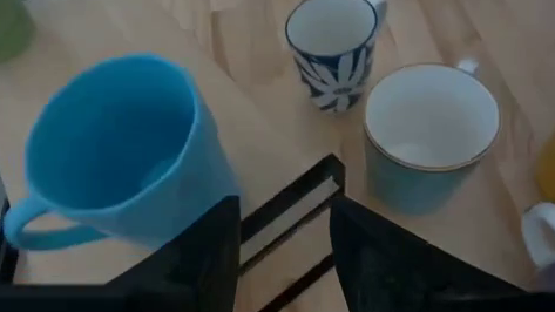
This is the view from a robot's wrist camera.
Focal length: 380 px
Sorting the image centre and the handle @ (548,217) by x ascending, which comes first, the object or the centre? The centre.
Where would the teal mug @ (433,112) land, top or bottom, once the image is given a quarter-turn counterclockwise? Top.
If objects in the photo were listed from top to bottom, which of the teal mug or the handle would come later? The handle.
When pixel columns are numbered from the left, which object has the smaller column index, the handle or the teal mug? The teal mug.
